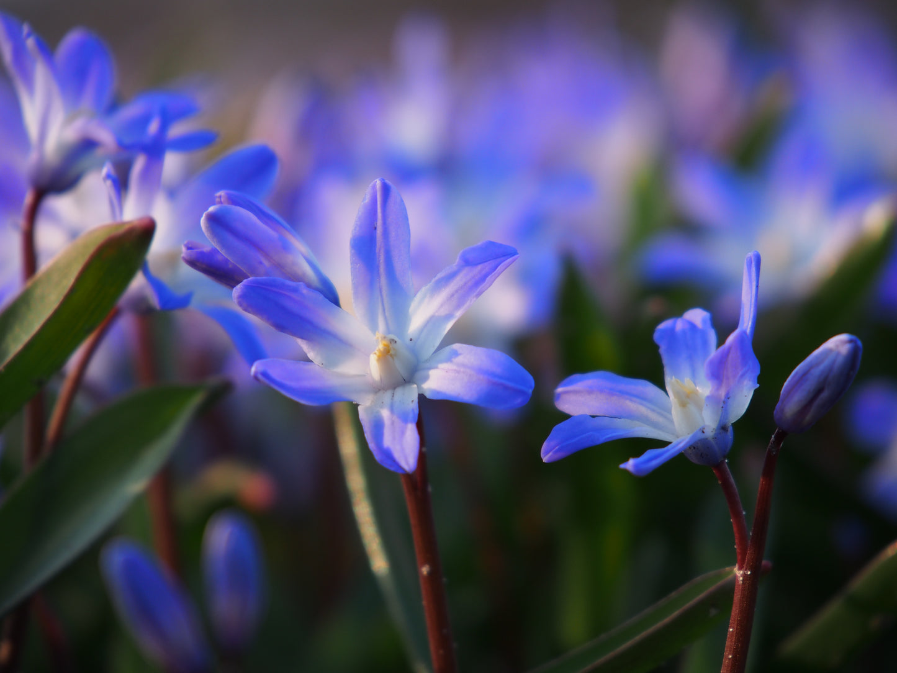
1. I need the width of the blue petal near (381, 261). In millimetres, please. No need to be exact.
6 millimetres
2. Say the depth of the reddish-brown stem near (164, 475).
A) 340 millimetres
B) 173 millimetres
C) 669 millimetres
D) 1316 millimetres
B)
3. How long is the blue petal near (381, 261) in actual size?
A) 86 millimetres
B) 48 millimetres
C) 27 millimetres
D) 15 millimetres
D)
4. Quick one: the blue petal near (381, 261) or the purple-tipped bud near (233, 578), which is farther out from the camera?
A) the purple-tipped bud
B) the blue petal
A)
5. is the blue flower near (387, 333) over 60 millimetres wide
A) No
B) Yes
A)
